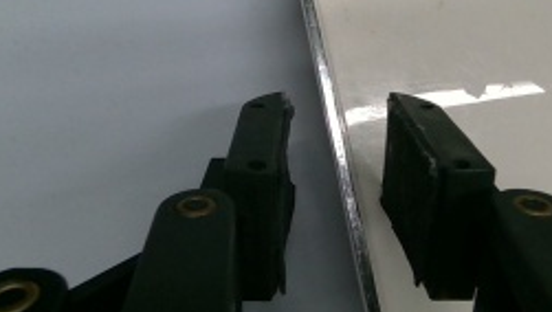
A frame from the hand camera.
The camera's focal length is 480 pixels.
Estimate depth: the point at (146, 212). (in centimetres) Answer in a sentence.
The point at (146, 212) is at a depth of 10.5 centimetres.
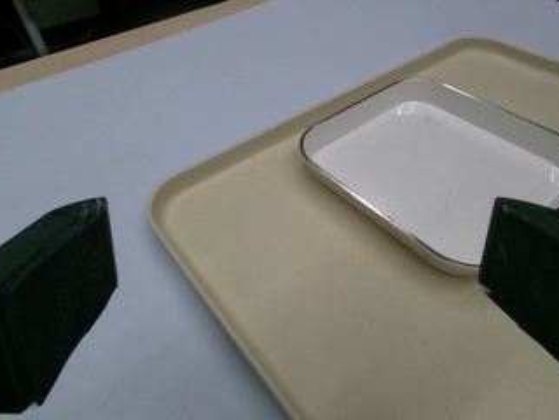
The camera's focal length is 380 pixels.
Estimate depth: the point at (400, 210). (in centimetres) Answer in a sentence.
The point at (400, 210) is at a depth of 24.5 centimetres.
